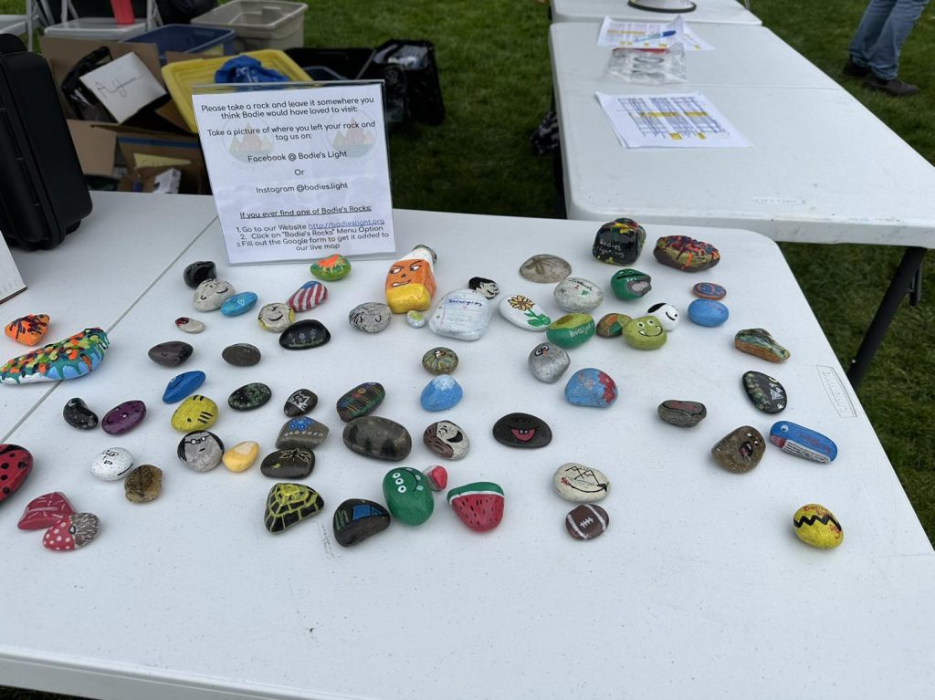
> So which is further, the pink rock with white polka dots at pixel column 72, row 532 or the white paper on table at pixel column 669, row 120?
Of the two, the pink rock with white polka dots at pixel column 72, row 532 and the white paper on table at pixel column 669, row 120, the farther is the white paper on table.
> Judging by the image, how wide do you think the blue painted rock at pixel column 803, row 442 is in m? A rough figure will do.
To fit around the blue painted rock at pixel column 803, row 442, the fingers should spread 0.03m.
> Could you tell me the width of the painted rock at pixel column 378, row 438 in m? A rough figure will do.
The painted rock at pixel column 378, row 438 measures 0.05m across.
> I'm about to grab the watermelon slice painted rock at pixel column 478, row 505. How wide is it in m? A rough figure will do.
To grasp the watermelon slice painted rock at pixel column 478, row 505, the gripper must open about 0.06m.
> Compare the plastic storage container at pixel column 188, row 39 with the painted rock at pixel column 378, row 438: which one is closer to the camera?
Of the two, the plastic storage container at pixel column 188, row 39 and the painted rock at pixel column 378, row 438, the one nearest the camera is the painted rock.
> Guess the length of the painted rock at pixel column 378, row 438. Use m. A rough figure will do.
The span of the painted rock at pixel column 378, row 438 along its longest direction is 0.08m.
